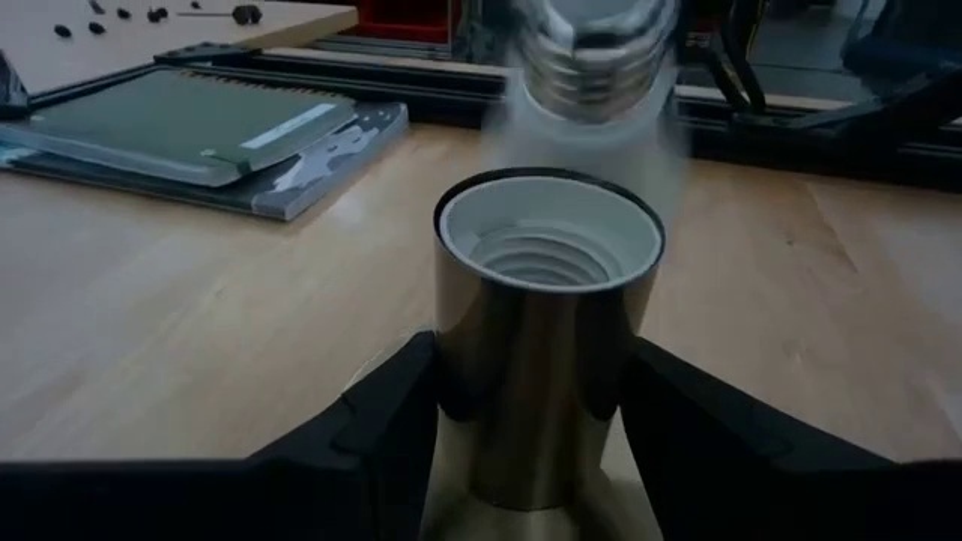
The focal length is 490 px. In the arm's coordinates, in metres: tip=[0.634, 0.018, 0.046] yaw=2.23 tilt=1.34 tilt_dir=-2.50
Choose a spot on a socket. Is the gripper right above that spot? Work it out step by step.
Socket: pixel (549, 325)
Where the gripper would land: (529, 359)
Offset right in the picture ≈ 0.000 m
Offset up in the picture ≈ -0.020 m (measured in the arm's xy plane; from this camera angle, the point appears above the landing spot)
Picture right, in the arm's axes = (cos(yaw), sin(yaw)) = (cos(2.23), sin(2.23)) = (-0.612, 0.790)
Picture up, in the arm's axes = (-sin(yaw), cos(yaw)) = (-0.790, -0.612)
Move = offset right × picture right + offset up × picture up = 0.000 × (-0.612, 0.790) + (-0.020) × (-0.790, -0.612) = (0.016, 0.012) m
Goal = tip + move = (0.634, 0.018) + (0.016, 0.012) = (0.650, 0.030) m
Distance to move = √(0.016² + 0.012²) = 0.02000 m
Lined up (within 0.02 m)? 0.02000 ≥ 0.02, so no
